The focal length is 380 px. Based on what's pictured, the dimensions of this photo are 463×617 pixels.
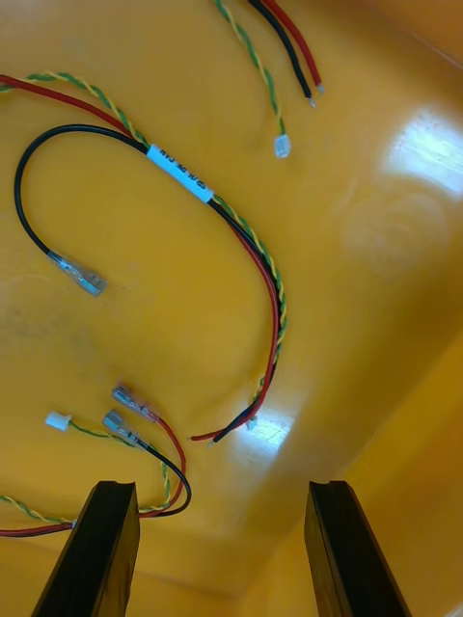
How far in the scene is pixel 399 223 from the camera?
128 mm

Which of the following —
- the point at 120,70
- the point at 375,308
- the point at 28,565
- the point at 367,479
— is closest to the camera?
the point at 120,70

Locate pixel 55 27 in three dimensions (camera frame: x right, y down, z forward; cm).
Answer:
(-4.6, -7.7, 10.3)

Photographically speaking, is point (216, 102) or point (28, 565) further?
point (28, 565)

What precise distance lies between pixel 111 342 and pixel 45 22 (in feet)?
0.330

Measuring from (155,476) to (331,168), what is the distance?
0.150 metres

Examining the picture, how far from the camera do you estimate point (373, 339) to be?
14.7 centimetres

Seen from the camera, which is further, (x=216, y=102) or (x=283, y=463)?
(x=283, y=463)

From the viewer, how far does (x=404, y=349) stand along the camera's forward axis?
0.488 feet

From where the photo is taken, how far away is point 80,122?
0.370 ft

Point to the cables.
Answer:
(180,171)

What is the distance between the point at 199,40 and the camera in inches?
4.12

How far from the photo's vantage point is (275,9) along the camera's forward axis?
10.1 cm

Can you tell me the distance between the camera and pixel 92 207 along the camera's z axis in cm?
12.3

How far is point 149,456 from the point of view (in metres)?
0.170

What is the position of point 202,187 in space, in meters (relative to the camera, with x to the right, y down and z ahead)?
(-0.007, -0.038, 0.118)

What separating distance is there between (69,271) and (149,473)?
0.102 metres

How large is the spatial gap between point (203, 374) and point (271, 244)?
5.9 cm
